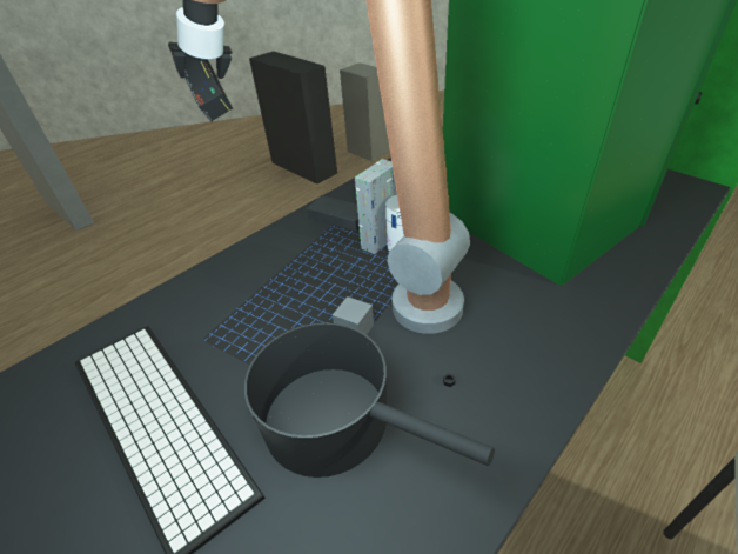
> Say the depth of the point at (x=443, y=266).
75.2 cm
> The keyboard at pixel (x=167, y=444) — depth?
70.3 cm
> Which object has the greater depth, the box at pixel (x=374, y=204) or the cube at pixel (x=355, y=315)?
the box
> What distance is the point at (x=106, y=368) from the camera at?
82.3 cm
